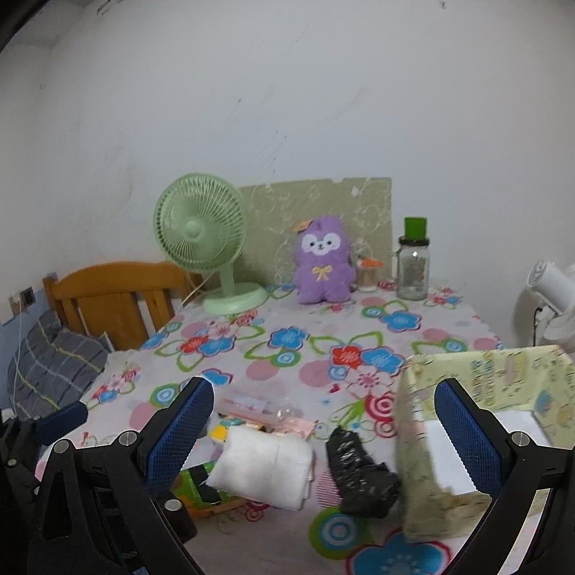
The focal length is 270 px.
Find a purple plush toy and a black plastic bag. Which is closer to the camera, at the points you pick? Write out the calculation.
Purple plush toy: pixel (324, 274), depth ≈ 61.4 cm
Black plastic bag: pixel (368, 488), depth ≈ 18.2 cm
Comparison: 18.2 < 61.4
Closer: black plastic bag
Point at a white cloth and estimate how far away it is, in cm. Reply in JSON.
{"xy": [267, 468], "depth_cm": 20.9}
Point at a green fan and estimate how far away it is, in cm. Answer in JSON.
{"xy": [198, 216], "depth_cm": 48.1}
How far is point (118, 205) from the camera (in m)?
0.692
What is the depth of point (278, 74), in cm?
53.6
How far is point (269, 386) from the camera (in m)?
0.374
